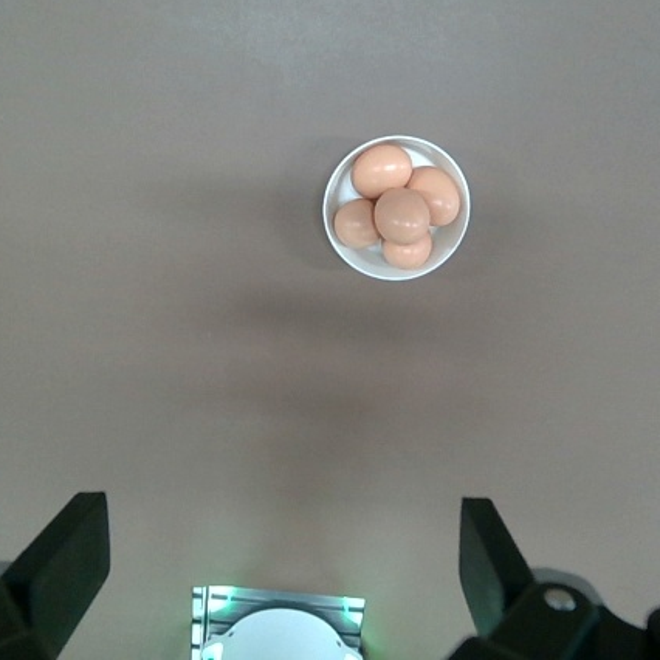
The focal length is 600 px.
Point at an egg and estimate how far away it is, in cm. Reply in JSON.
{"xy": [381, 168], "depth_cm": 47.7}
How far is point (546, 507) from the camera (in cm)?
63.9
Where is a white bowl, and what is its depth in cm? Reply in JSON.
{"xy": [367, 261], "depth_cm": 50.7}
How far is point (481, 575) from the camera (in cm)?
12.7
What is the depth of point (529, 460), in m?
0.620
